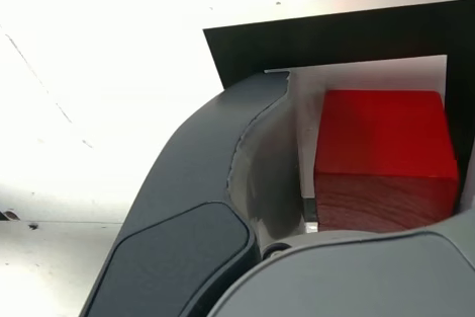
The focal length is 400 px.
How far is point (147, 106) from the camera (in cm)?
16.2
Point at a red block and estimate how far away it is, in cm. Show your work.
Position in the image: (386, 164)
Edges: (315, 161), (455, 161)
Size in the image = 455 − 315 = 140 px
Physical size ≈ 3.9 cm
Distance = focal length × physical size ÷ size in the image = 400 × 3.9 ÷ 140 = 11.1 cm
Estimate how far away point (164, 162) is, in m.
0.086
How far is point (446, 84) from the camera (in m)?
0.133
